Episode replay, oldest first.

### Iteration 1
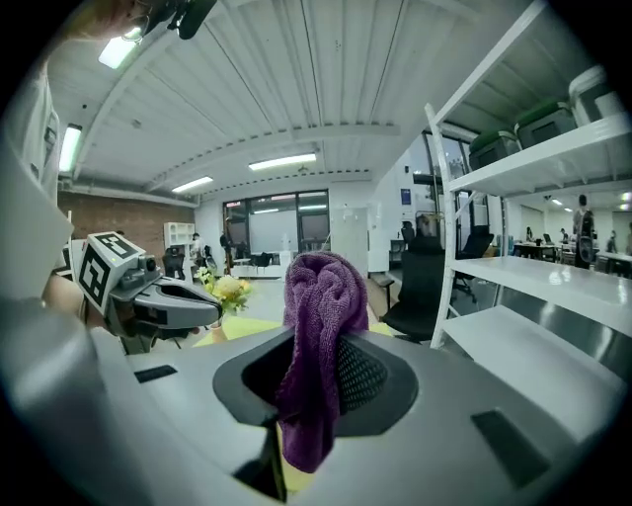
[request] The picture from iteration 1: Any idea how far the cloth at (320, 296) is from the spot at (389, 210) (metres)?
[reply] 4.29m

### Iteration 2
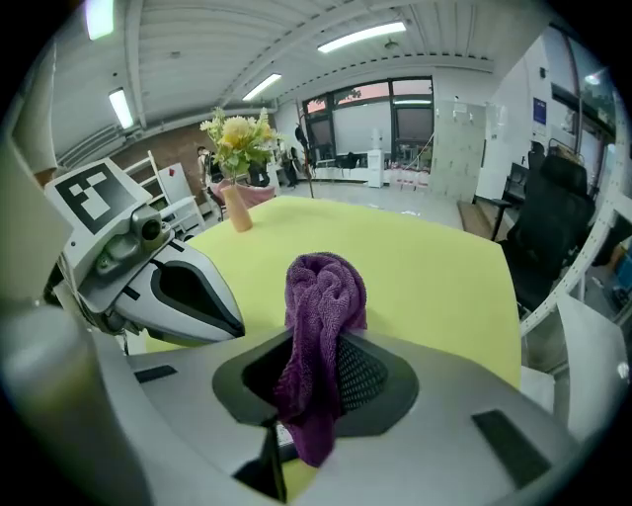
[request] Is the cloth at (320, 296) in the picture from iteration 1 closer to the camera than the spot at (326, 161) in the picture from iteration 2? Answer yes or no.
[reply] Yes
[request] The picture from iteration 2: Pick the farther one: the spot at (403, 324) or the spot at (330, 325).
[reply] The spot at (403, 324)
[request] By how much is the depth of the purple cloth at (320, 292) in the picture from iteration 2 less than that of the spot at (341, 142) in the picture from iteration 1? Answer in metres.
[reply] 2.27m
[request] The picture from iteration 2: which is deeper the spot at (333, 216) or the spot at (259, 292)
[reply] The spot at (333, 216)
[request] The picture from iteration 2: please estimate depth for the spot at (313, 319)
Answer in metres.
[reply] 0.09m
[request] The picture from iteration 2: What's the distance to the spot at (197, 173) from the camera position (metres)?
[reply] 3.11m
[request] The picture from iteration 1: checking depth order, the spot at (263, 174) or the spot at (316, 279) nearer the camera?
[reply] The spot at (316, 279)
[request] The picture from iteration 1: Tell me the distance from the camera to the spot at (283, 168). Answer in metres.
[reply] 3.32m
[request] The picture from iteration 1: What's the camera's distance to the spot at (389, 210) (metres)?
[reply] 3.73m
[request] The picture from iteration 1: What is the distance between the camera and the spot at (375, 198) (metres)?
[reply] 3.75m
